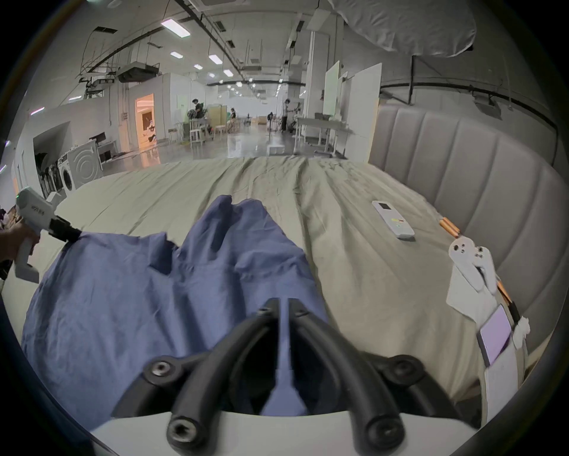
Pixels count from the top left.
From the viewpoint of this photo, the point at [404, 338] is 5.4 inches away.
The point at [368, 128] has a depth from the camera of 78.8 inches.
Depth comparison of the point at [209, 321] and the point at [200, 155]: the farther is the point at [200, 155].
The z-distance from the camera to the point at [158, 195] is 15.1 inches.
